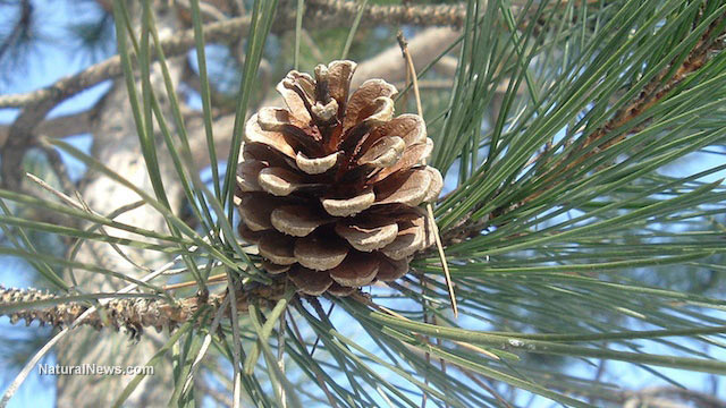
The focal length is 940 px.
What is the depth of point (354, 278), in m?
0.28
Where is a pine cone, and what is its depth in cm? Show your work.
Position in the image: (335, 184)
Edge pixels: (328, 66), (344, 295)
Span in the image = sqrt((344 - 328)**2 + (295 - 66)**2) = 230 px
Physical span ~ 6.9 cm
Depth = focal length * physical span / span in the image = 940 * 6.9 / 230 = 28.2 cm
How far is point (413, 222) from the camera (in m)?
0.28
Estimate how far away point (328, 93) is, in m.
0.28
